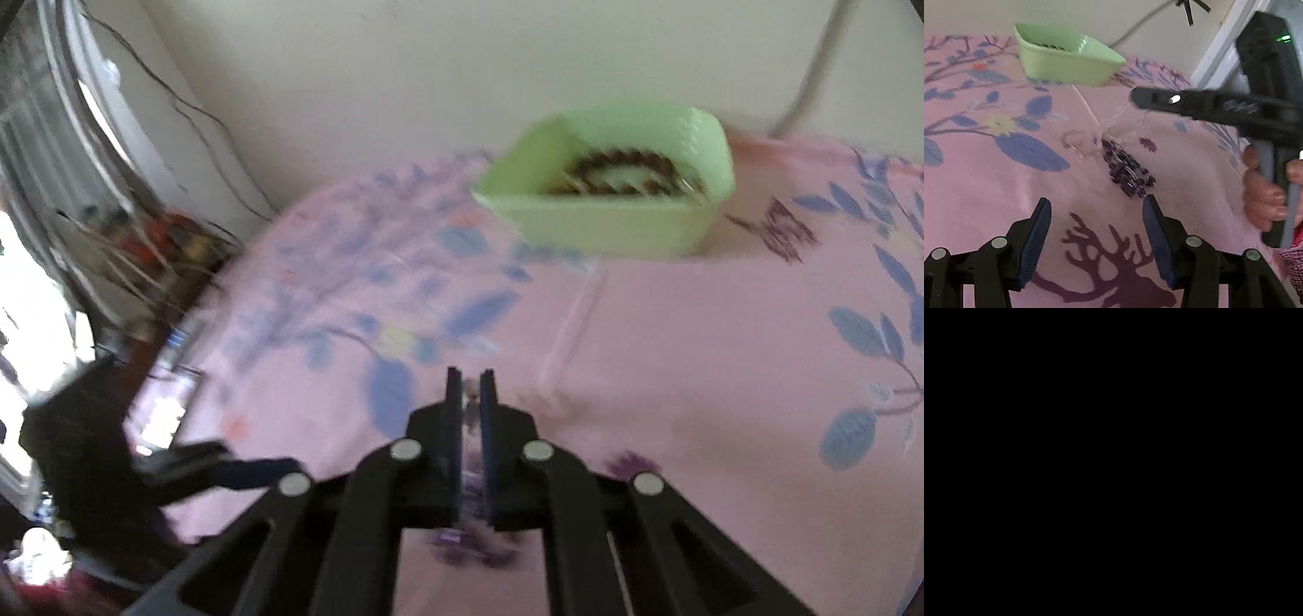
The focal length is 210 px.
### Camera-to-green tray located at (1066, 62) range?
~0.263 metres

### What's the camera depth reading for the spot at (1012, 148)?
~0.170 metres

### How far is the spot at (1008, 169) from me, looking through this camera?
~0.153 metres

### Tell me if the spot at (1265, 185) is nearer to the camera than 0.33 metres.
yes

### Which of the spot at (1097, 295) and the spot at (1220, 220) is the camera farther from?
the spot at (1220, 220)

